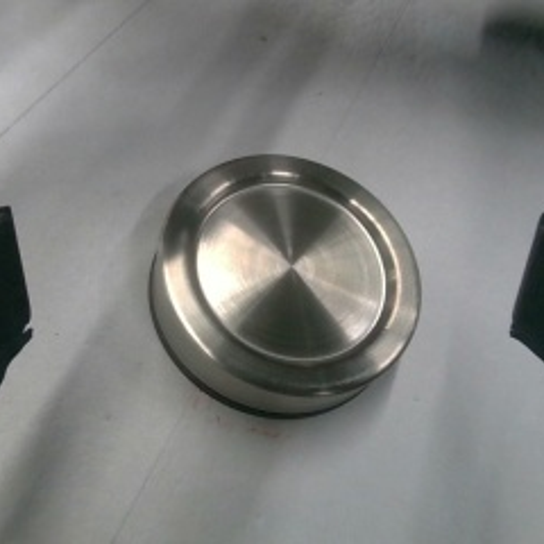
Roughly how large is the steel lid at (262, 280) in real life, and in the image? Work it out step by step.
Physical span ≈ 7.0 cm
Endpoints: (159, 251), (414, 324)
Span in the image = √((414 - 159)² + (324 - 251)²) = 265 px
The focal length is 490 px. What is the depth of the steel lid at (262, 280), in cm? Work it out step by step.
Depth = focal length × physical span / span in the image = 490 × 7.0 / 265 = 12.9 cm
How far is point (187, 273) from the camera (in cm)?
12.3
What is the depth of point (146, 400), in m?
0.126
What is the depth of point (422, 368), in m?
0.146
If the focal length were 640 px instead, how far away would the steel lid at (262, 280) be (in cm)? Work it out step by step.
Depth = focal length × physical span / span in the image = 640 × 7.0 / 265 = 16.9 cm
